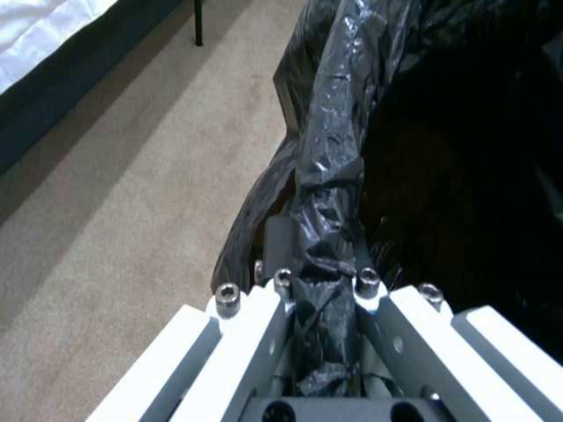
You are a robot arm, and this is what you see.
### Estimate how far from the lens pixel [216, 152] is. (Unit: mm)
~832 millimetres

### Tell me by how much pixel [251, 87] is farther from the camera than pixel [29, 80]. (Unit: mm)
~565 millimetres

### Which of pixel [51, 65] or pixel [152, 156] is the shorter distance from the camera?
pixel [51, 65]

### Estimate the camera's range to pixel [14, 301]. (Unit: mm)
~544 millimetres

### What distance is pixel [23, 77] from the camera at in mm?
~428 millimetres

